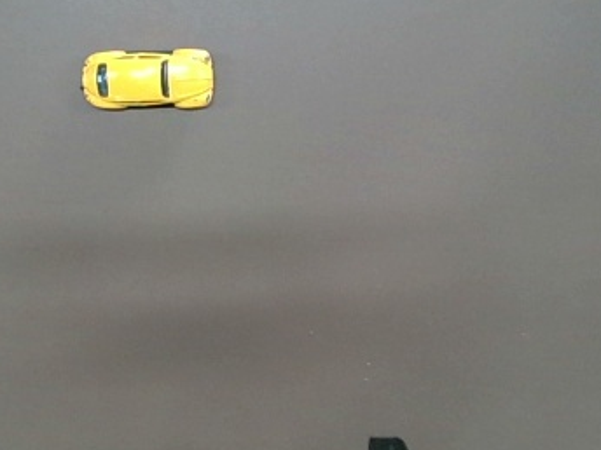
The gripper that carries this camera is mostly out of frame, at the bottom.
**In the gripper's own frame, what's the up/down move from the current aim to the beetle car?
Options: down by 5 in | up by 5 in**
up by 5 in

**For alignment with the beetle car, is a rightward move of the end effector required?
Options: Yes | No**
No

**gripper pushed 30 in where it points... still short of the beetle car?
Options: Yes | No**
No

